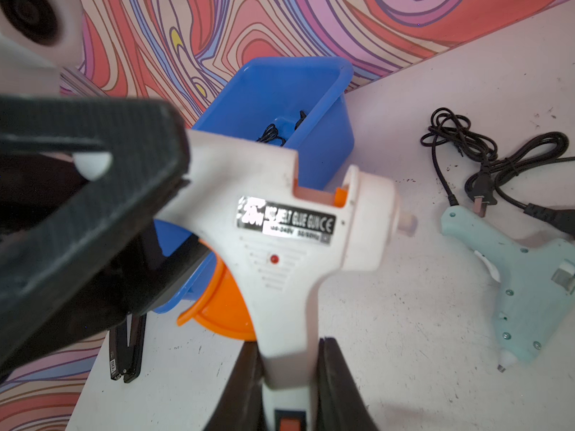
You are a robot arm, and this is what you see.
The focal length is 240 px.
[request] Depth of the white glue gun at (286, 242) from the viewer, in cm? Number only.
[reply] 7.0
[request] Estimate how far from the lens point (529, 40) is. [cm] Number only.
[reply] 33.3
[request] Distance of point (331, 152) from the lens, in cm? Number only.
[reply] 37.1
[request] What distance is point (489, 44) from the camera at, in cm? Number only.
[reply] 36.4
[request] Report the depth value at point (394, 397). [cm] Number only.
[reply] 23.4
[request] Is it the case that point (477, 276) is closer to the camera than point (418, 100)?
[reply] Yes
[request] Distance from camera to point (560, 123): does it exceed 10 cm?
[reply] Yes
